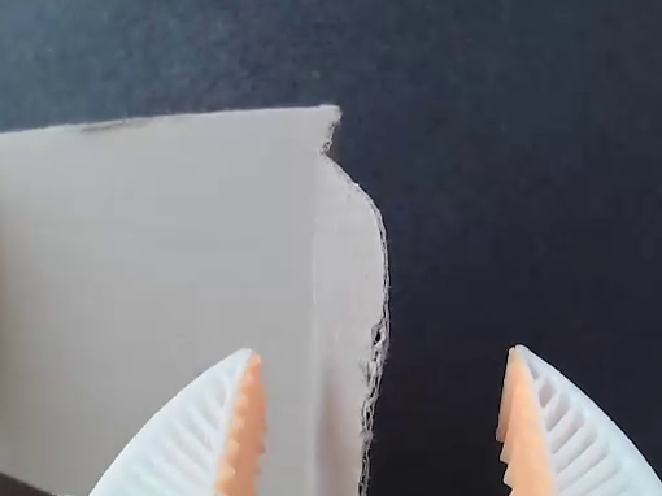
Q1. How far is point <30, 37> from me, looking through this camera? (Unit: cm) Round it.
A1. That's 44 cm.

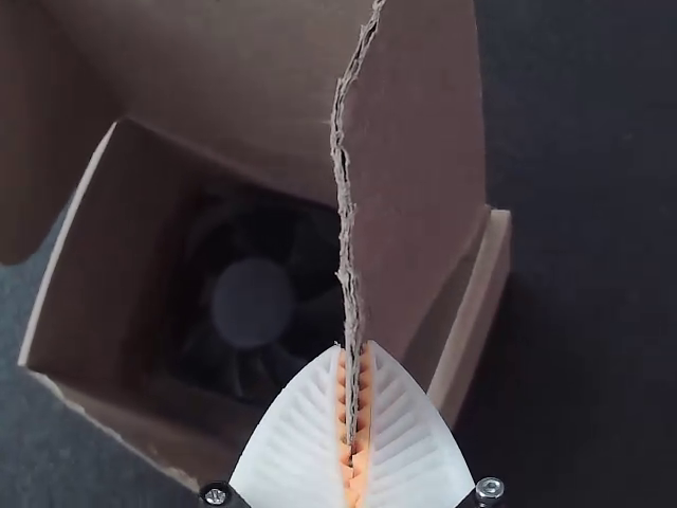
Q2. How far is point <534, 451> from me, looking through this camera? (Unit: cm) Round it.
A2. That's 24 cm.

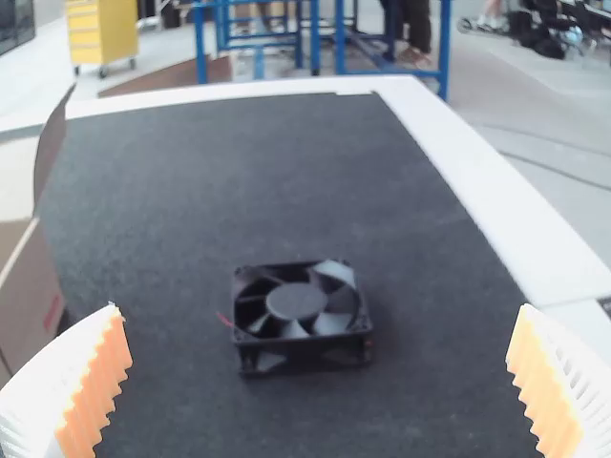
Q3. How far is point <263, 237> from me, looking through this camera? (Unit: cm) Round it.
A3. That's 51 cm.

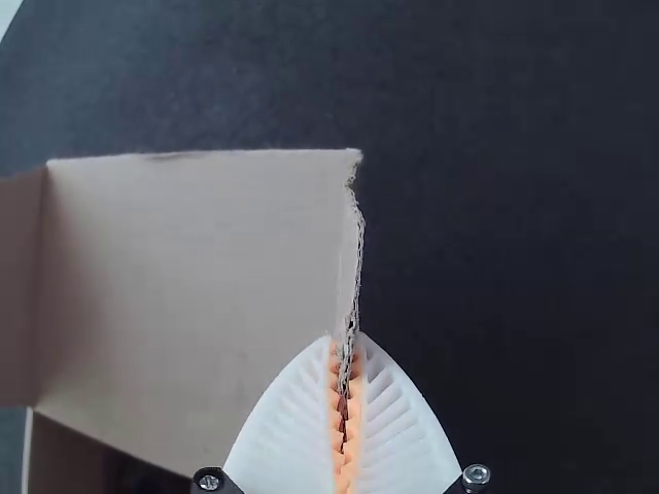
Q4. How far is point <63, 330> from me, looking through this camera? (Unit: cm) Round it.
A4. That's 24 cm.

